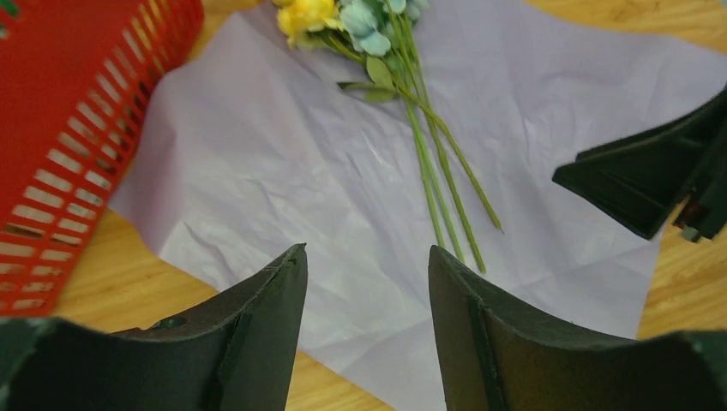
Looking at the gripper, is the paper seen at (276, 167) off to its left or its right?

left

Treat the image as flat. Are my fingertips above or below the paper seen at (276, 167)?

below

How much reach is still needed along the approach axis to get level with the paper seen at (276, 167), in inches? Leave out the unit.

8.1

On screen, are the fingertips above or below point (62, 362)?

above

